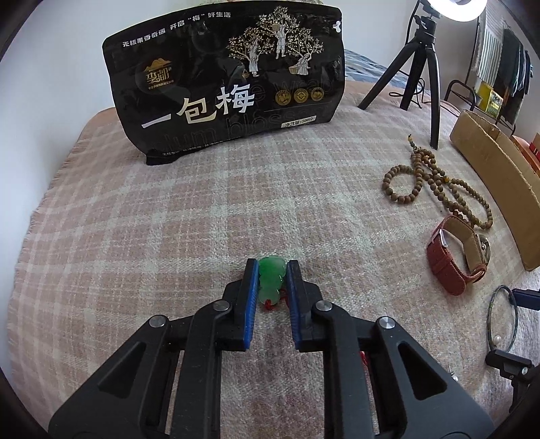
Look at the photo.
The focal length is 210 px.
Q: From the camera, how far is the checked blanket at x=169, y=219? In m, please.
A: ~0.145 m.
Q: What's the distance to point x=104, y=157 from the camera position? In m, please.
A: ~0.206 m.
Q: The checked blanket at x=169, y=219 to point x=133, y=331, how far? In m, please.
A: ~0.087 m.
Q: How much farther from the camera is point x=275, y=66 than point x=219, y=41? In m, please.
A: ~0.035 m.
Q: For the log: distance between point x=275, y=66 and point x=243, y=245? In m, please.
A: ~0.168 m.
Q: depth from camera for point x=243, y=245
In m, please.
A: ~0.133 m.
